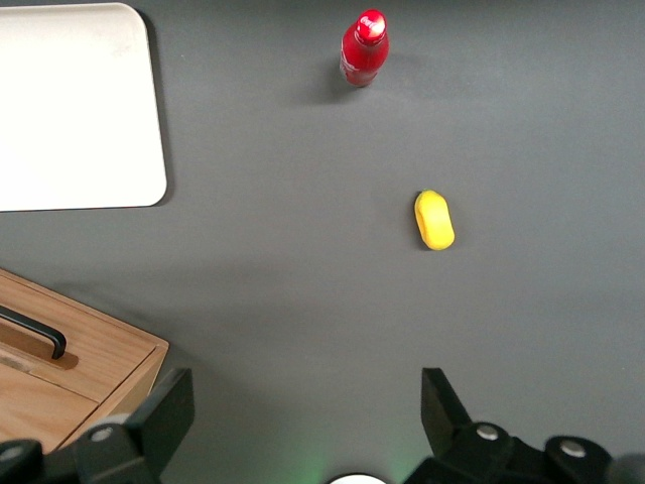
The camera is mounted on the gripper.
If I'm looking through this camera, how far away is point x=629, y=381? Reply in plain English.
63.7 cm, roughly.
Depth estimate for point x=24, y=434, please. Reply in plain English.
Maybe 41.4 cm.
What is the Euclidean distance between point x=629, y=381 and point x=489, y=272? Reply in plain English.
roughly 31.6 cm
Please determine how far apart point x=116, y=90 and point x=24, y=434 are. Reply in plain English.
It comes to 43.3 cm.
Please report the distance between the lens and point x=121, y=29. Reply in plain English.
That's 51.1 cm.
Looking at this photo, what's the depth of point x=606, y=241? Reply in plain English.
Somewhere near 58.1 cm.
